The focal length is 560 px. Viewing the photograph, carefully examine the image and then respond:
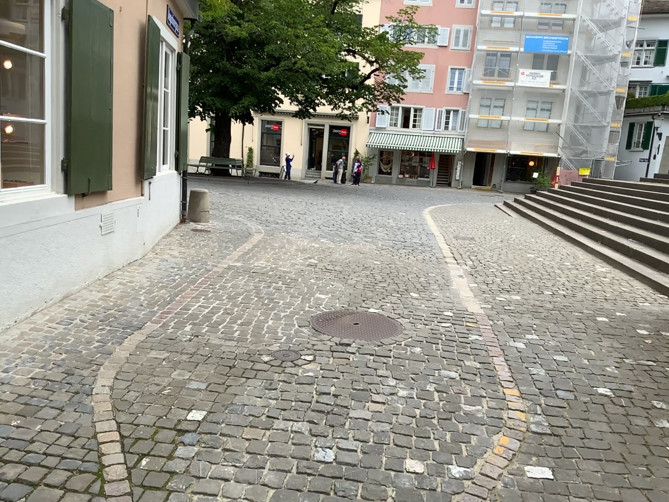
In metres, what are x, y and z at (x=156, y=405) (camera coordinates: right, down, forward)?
(-0.87, 0.78, 2.81)

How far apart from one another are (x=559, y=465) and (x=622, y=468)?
0.29 m

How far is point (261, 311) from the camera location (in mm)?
4461

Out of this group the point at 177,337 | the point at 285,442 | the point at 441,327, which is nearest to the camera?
the point at 285,442

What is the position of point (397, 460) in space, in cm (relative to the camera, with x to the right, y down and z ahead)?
(30, 93, 248)

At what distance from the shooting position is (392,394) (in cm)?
314

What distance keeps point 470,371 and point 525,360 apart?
52 centimetres

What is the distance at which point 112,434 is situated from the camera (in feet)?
8.25

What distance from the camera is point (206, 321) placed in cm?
410

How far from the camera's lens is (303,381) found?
322 cm

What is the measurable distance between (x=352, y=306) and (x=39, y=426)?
9.01 ft

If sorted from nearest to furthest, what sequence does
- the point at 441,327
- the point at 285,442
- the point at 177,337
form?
the point at 285,442 → the point at 177,337 → the point at 441,327

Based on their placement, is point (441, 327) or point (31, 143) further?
point (441, 327)

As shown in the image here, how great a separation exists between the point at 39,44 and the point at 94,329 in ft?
6.63

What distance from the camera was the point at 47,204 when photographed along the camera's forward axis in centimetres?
384

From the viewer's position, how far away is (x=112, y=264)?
15.9 ft

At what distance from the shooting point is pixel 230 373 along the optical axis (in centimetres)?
325

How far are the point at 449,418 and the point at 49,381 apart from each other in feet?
6.93

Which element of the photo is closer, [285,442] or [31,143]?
[285,442]

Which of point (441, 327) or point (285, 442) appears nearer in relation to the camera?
point (285, 442)

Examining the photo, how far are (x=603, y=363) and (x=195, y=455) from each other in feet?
9.47

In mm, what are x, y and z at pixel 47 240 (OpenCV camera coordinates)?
(-1957, -74, 3863)

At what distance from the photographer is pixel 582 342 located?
4.29 meters
